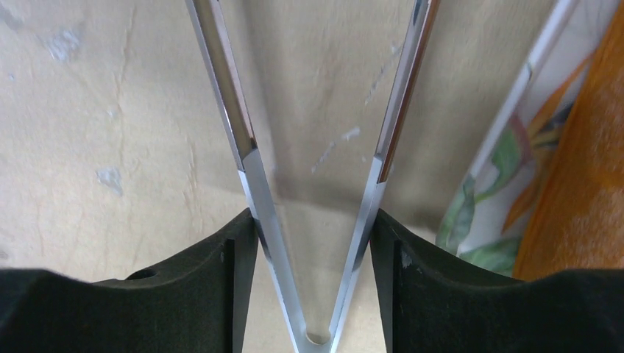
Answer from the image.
> what depth is the spot at pixel (453, 50) at
Round it. Tell me briefly.
11 cm from the camera.
> what depth is the spot at pixel (90, 300) at
Round it. Tell me briefly.
4 cm from the camera.
> what depth is the spot at pixel (356, 287) at
Round it. Tell me briefly.
18 cm from the camera.
